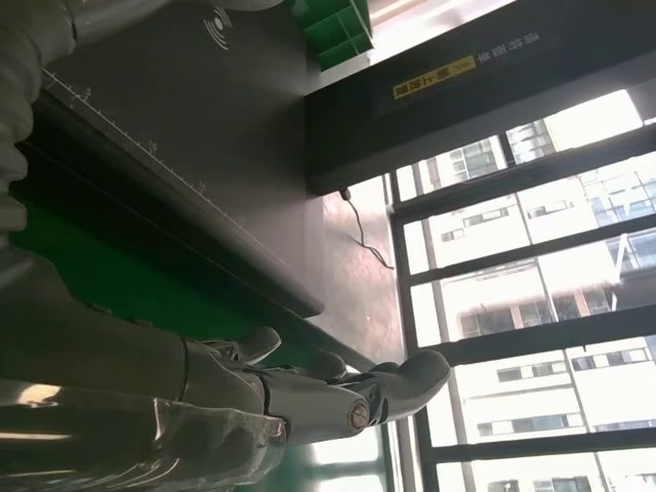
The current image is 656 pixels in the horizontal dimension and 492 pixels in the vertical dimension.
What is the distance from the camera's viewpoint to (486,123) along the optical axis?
0.42 m

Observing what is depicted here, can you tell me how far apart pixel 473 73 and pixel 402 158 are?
0.351 ft

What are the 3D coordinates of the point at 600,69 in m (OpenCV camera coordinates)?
(0.230, -0.150, 0.372)

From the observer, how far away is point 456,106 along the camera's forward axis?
0.43 m

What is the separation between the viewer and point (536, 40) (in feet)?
1.36

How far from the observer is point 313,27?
0.63 metres

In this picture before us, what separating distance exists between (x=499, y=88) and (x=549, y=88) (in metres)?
0.04

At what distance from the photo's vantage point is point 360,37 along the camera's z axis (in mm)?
648

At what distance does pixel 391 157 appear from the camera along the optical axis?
0.46m

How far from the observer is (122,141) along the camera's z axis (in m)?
0.26

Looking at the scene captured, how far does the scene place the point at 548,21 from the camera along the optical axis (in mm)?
415

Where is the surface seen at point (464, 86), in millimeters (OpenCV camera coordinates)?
(135, -158, 437)

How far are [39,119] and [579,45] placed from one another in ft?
1.38

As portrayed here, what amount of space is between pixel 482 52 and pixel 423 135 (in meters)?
0.10

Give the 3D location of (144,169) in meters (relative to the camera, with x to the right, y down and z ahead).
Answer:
(-0.112, -0.046, 0.269)

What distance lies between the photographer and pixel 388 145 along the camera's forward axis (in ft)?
1.48

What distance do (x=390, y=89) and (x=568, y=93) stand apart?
0.580ft
